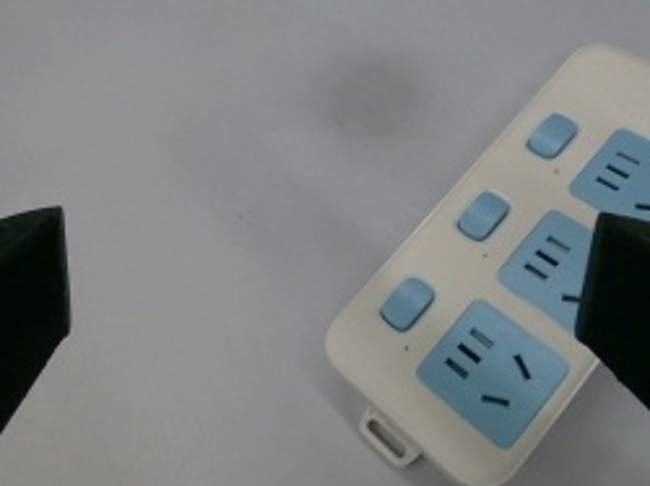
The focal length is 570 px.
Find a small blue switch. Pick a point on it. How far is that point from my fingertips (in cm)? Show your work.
Where the fingertips would meet: at (309, 219), depth: about 11.2 cm
Small blue switch: at (409, 302), depth: about 19.1 cm
Ahead = object depth - fingertip depth = 19.1 - 11.2 = 7.9 cm
Right of the fingertips: about 4.0 cm
Down from the fingertips: about 3.3 cm
Straight-line distance = sqrt(ahead^2 + right^2 + down^2) = sqrt(7.9^2 + 4.0^2 + 3.3^2) = 9.4 cm
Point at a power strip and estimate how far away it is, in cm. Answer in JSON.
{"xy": [630, 141], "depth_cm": 19.9}
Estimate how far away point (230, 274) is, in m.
0.248
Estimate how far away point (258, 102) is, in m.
0.290
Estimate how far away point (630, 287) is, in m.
0.084
